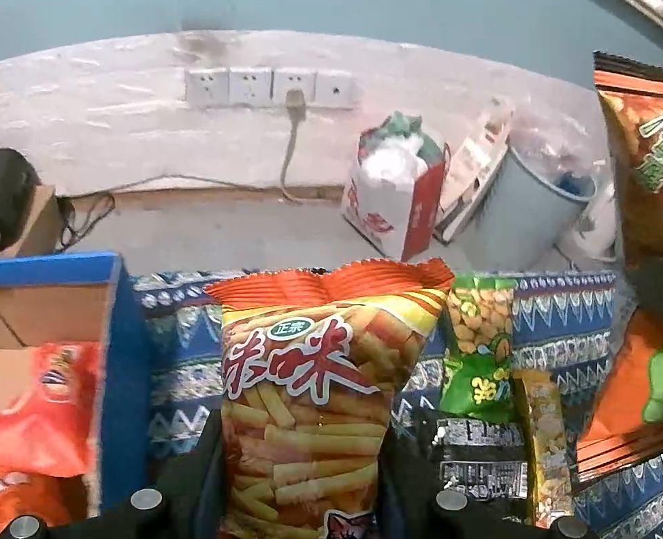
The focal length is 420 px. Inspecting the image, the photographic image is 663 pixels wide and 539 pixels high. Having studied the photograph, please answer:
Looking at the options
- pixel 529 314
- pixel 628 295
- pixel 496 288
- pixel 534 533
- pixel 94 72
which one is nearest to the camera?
pixel 534 533

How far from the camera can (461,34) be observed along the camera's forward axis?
2.407 feet

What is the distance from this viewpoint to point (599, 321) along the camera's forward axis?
16.47 inches

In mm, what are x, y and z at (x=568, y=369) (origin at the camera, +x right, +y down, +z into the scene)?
(251, 98, 380)

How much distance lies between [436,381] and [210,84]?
0.691 m

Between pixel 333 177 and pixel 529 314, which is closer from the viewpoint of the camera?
pixel 529 314

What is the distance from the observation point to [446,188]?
0.927m

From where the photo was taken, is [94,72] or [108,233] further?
[108,233]

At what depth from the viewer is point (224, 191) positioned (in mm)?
958

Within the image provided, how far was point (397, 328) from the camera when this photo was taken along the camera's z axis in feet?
0.321

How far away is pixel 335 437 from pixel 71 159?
37.47 inches

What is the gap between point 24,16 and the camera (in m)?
0.512

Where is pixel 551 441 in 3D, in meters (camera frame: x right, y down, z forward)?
(0.189, 0.137, 0.295)

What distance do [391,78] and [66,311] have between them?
76.0 cm

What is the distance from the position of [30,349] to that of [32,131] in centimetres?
67.9

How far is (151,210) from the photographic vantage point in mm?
908

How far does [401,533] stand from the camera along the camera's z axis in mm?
72
